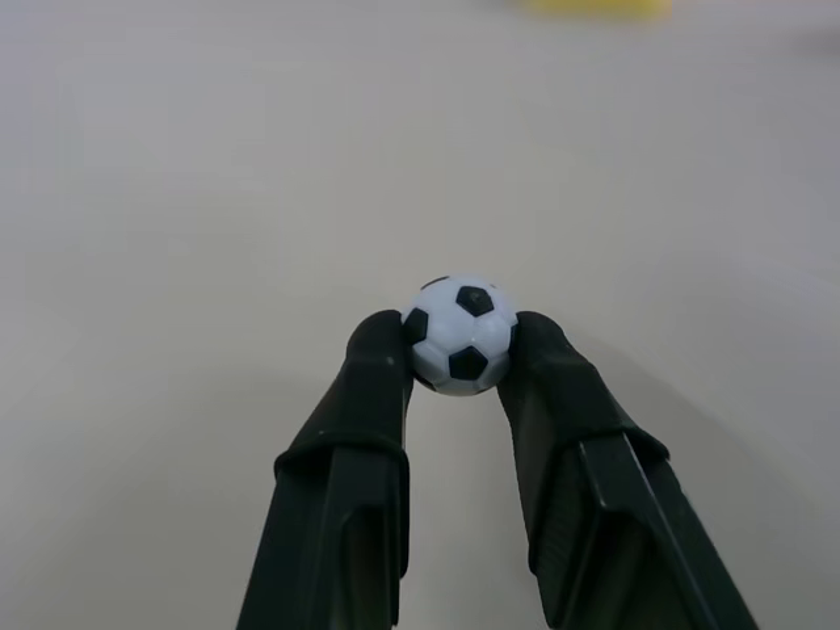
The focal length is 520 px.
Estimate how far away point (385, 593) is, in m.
0.06
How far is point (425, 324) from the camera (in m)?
0.09
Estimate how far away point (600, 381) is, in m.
0.07
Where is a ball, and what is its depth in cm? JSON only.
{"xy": [460, 324], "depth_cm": 8.6}
